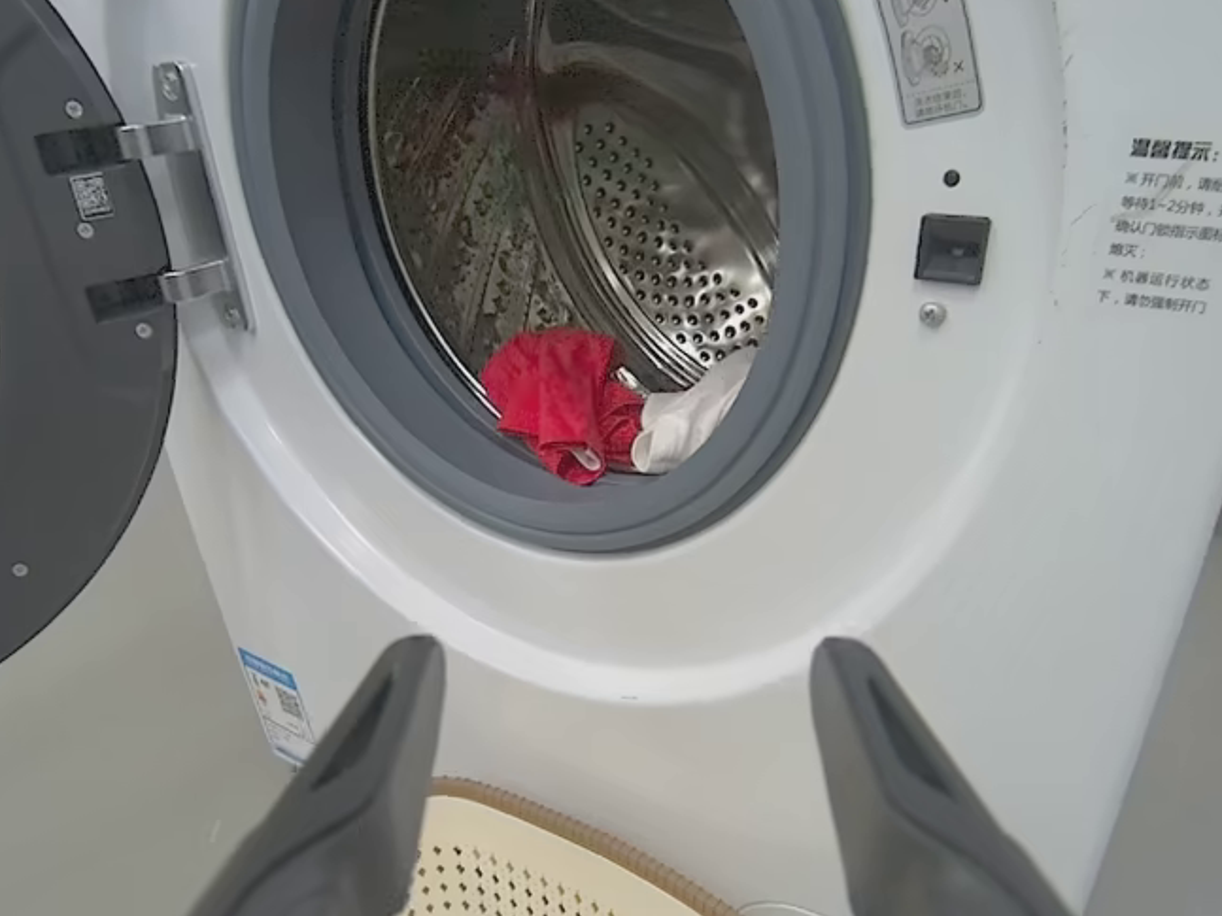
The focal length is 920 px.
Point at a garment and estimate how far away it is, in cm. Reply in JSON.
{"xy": [561, 399], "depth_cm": 53.3}
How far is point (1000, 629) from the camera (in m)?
0.343
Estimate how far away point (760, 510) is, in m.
0.407
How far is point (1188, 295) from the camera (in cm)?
26.3
